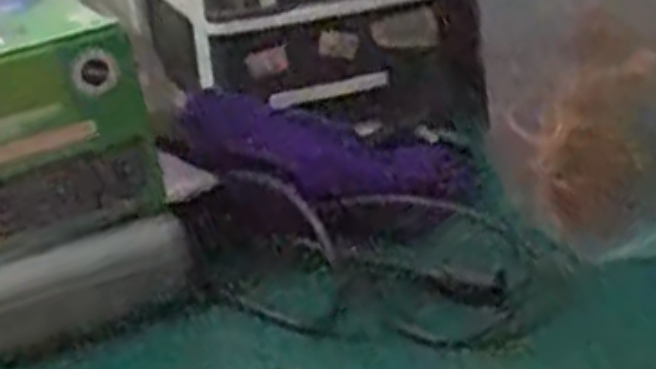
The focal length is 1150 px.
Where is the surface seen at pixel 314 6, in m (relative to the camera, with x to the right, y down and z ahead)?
(-0.009, -0.120, 0.783)

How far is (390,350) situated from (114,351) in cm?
13.6

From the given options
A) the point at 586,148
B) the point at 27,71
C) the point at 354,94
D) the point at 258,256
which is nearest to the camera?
the point at 27,71

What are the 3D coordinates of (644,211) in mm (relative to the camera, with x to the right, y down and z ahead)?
(200, 17, 716)

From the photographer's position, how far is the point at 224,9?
748mm

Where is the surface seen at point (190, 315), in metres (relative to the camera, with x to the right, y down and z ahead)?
(-0.070, 0.067, 0.595)

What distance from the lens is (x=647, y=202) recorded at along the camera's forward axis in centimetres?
71.4

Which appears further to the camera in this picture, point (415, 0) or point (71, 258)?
point (415, 0)

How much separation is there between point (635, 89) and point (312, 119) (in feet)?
0.720

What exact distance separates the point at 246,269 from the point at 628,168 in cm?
25.2

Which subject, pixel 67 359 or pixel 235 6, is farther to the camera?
pixel 235 6

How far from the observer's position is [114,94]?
591 millimetres

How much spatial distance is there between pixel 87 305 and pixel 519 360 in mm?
219

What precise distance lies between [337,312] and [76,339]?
0.131 m

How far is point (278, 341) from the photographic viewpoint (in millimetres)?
586

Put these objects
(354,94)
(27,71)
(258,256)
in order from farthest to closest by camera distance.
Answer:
(354,94) → (258,256) → (27,71)

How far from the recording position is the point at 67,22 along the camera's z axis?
1.911ft

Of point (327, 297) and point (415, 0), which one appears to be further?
point (415, 0)

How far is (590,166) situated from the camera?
695mm

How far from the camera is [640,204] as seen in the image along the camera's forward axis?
2.343ft

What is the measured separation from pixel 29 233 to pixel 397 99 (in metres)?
0.303

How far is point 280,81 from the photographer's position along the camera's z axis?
2.547 feet

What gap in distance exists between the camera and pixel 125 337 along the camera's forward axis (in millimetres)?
589
